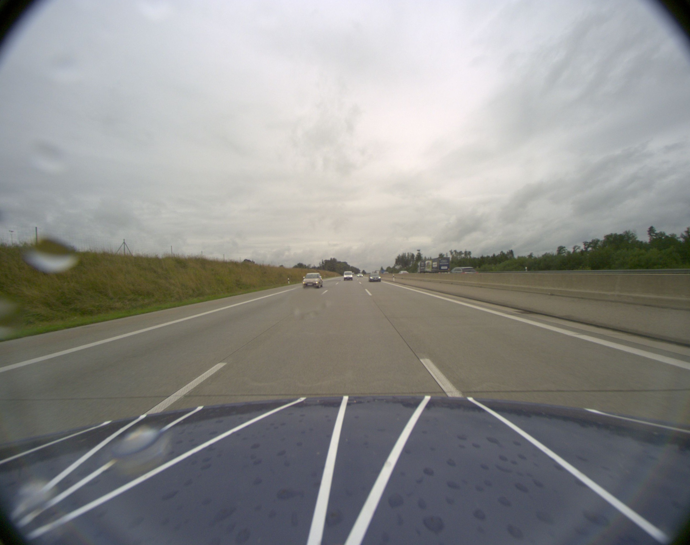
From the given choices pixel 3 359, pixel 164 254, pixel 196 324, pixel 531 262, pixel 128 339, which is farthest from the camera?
pixel 531 262

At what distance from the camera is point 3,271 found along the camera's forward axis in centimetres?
1090

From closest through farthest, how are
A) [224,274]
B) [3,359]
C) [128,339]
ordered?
[3,359], [128,339], [224,274]

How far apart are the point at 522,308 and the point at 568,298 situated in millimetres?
1751

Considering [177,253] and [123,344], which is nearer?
[123,344]

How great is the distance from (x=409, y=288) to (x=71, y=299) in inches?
861

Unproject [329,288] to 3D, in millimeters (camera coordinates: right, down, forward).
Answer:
(-1695, 1383, 25222)

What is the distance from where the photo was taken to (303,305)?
41.3ft

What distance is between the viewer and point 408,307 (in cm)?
1074

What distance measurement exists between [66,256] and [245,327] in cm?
1491

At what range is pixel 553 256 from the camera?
57.9 metres

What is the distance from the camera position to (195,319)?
9.85 m

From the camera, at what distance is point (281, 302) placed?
1413 centimetres

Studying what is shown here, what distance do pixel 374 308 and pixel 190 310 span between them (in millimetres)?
9147

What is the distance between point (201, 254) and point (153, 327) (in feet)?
75.4

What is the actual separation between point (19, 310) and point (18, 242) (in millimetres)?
5755

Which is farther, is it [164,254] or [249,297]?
[164,254]

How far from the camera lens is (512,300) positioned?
10835 mm

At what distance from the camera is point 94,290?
13.4m

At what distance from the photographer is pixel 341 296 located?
1681 cm

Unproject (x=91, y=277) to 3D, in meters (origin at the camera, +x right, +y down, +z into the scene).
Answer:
(-14.41, 0.16, 13.73)

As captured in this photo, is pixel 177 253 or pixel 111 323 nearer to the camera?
pixel 111 323

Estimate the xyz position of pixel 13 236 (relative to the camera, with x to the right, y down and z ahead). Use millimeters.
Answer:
(-17520, -2053, 12759)
